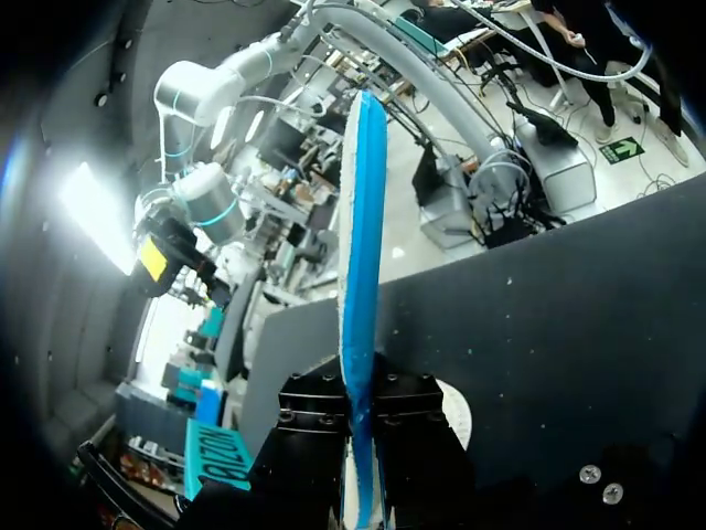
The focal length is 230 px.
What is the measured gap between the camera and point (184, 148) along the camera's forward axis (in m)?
0.428

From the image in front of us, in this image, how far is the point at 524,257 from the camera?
0.517 feet

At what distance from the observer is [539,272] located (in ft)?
0.464

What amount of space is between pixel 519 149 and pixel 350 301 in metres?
1.044

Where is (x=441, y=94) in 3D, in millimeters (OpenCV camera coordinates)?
(268, -578, 562)

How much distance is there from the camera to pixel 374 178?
67 mm

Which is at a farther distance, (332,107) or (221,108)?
(332,107)

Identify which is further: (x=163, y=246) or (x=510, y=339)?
(x=163, y=246)

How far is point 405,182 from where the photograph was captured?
184.6 cm

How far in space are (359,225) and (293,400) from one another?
2.55 inches

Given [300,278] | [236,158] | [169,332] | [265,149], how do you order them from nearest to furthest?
[265,149]
[300,278]
[169,332]
[236,158]

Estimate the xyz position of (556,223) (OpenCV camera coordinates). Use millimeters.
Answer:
(748, -184, 637)

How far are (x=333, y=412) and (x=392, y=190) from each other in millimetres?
2074

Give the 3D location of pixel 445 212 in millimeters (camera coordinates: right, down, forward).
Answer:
(343, -238, 872)

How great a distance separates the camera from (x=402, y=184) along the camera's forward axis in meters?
1.874

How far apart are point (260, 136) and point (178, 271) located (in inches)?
218.73

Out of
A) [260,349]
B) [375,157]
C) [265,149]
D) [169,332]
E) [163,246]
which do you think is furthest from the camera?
[169,332]

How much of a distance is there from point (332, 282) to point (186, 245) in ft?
5.943

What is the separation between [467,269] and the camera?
20.3 cm

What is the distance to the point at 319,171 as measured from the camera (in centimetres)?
205.3

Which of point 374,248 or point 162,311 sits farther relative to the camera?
point 162,311

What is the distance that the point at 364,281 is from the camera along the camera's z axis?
0.071 m

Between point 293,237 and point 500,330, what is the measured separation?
2412 millimetres
